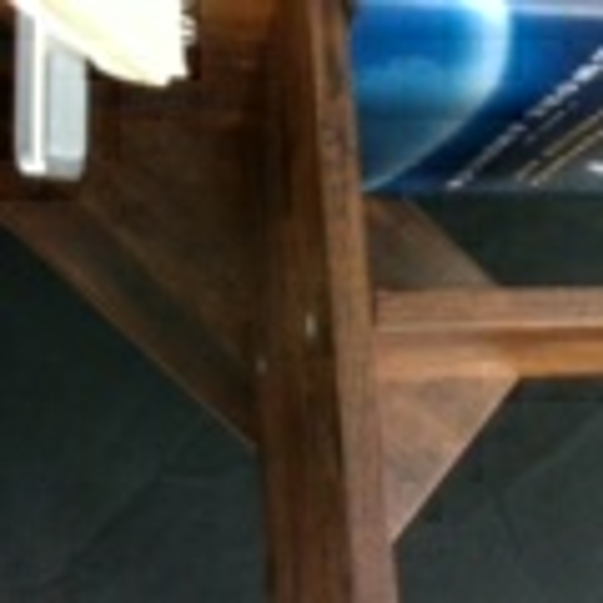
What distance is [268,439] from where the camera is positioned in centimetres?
33.1

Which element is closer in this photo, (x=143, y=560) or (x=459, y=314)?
(x=459, y=314)

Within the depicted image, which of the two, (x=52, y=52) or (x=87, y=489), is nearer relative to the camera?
(x=52, y=52)

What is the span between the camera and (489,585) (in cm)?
62.8

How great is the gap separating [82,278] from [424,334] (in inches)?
7.64

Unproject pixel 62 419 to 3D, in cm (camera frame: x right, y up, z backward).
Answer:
(-21.5, -7.7, -62.7)

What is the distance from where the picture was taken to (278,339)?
305mm

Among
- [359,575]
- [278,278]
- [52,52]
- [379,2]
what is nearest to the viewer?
[52,52]

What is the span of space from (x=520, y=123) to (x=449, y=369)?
0.378 ft

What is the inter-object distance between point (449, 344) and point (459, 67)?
4.24 inches

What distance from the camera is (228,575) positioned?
63.6 centimetres

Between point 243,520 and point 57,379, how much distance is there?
191 millimetres

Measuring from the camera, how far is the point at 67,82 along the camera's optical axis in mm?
137

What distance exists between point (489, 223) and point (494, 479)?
0.679 ft

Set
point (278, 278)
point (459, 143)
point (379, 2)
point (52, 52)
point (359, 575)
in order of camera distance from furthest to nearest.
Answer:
point (459, 143), point (278, 278), point (379, 2), point (359, 575), point (52, 52)

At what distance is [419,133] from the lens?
13.49 inches

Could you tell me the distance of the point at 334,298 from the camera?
0.227 m

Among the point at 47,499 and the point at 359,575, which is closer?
the point at 359,575

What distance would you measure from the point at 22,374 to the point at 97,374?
6.0cm

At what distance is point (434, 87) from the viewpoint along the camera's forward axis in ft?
1.001

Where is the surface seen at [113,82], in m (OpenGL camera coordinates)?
(-0.098, 0.112, -0.354)

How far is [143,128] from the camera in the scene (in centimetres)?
38.1

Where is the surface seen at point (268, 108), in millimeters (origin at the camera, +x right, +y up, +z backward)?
(-24, 91, -320)
